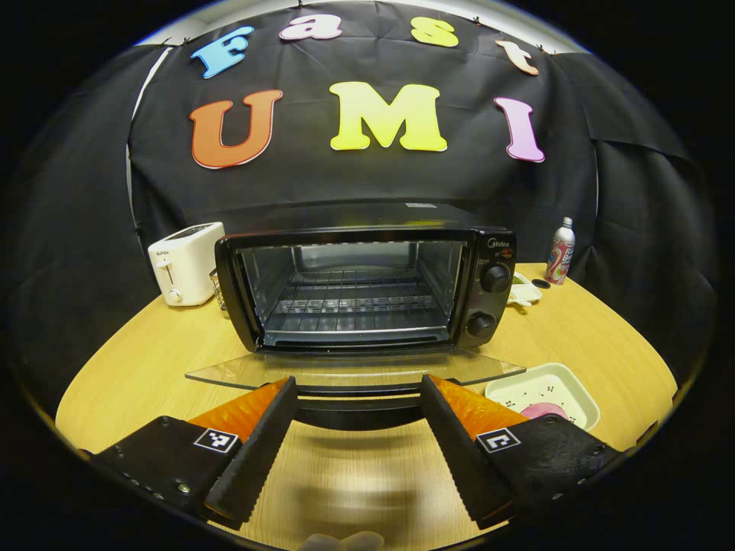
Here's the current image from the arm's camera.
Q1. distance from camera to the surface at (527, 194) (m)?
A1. 0.61 metres

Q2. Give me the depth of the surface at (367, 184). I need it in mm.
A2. 584 millimetres

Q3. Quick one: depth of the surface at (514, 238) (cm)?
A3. 21 centimetres

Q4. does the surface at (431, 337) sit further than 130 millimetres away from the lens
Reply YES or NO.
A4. YES

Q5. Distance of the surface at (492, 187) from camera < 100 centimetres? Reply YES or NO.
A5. YES

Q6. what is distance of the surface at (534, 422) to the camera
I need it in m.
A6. 0.06 metres

